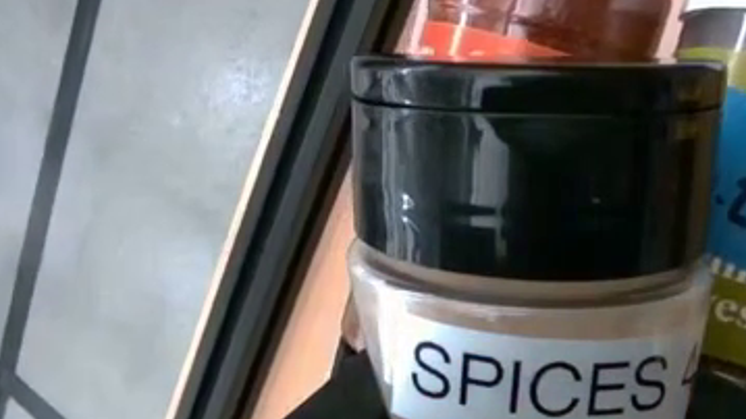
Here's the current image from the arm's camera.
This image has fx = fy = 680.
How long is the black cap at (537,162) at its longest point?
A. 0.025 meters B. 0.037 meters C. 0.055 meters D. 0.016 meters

B

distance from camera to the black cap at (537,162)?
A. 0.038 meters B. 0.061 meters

B

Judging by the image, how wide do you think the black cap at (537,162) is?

0.020 meters

